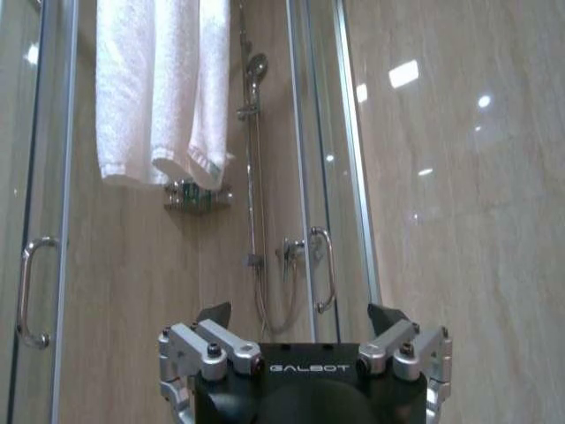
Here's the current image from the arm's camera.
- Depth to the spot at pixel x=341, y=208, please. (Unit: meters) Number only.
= 1.090
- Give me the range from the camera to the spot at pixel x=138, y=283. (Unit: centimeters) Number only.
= 113.6
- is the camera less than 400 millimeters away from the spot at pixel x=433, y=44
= No.
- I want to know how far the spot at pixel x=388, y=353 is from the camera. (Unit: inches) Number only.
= 5.3
